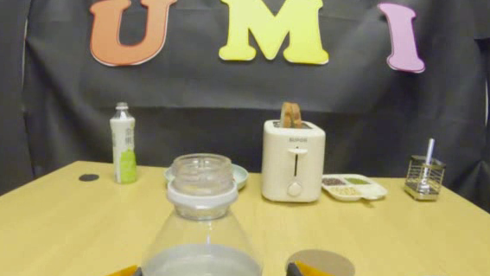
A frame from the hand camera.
Which object, the bottle seen at (x=200, y=269) or the white toaster seen at (x=293, y=155), has more distance to the camera? The white toaster.
Give me the width of the white toaster seen at (x=293, y=155), please. Report lengths in cm. Spell it out. Twelve centimetres.
Checking: how far is the cup seen at (x=423, y=174) from my camera right now, in cm? Spell it out. Fifty-three centimetres.
